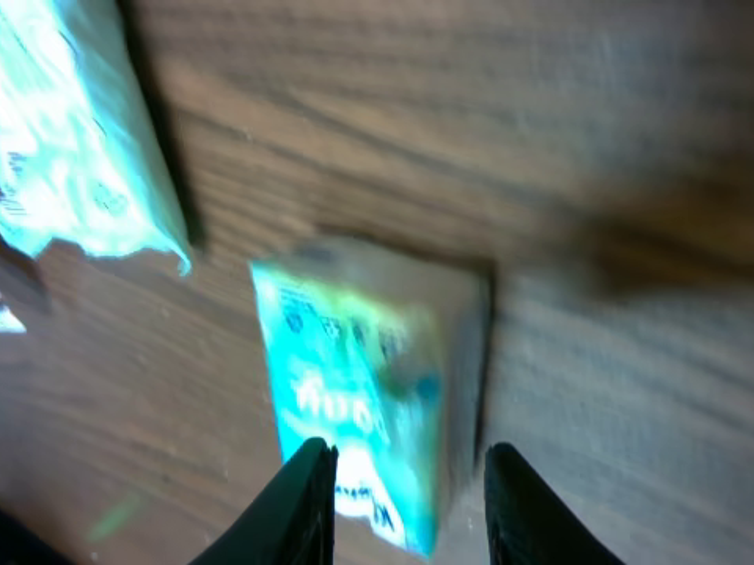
- Before I do anything, I need to know how wide the blurred box is.
- Approx. 0.054 m.
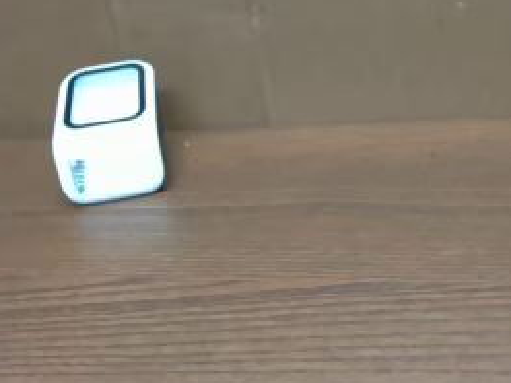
- Before I do anything, I need to know how wide the scanner is.
- Approx. 0.091 m.
